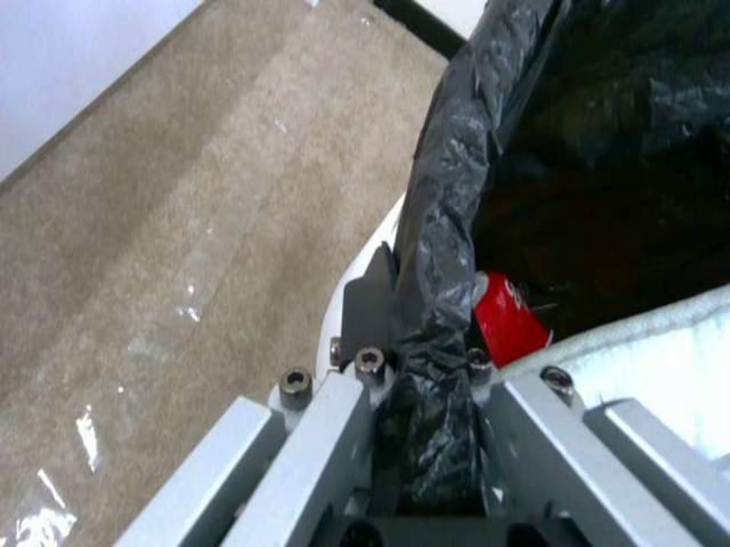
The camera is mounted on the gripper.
(1) Work out how far pixel 36,417 is from pixel 205,43. Measure in m. Leave out the unit.
Solution: 0.480
(2) distance from camera to pixel 205,43? Measure in m. Leave out the unit.
Solution: 0.627
(3) Who's farther from the camera here, pixel 112,270 or pixel 249,214?
Solution: pixel 249,214
(4) Can you tell how far pixel 36,417 is from the camera? Measure in m. Leave out the unit.
Solution: 0.362
(5) what's the real distance pixel 189,377 to pixel 112,270
Measure in m. Leave out the unit.
Solution: 0.137
